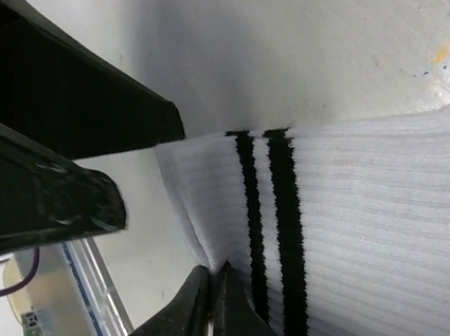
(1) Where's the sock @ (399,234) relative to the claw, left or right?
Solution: right
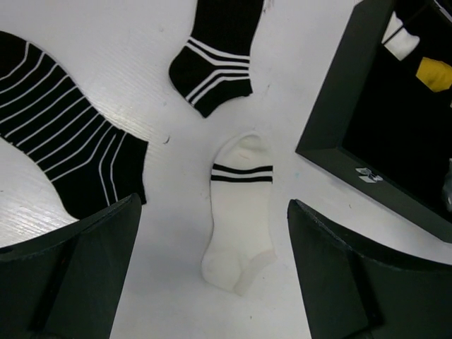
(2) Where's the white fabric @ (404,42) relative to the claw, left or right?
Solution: right
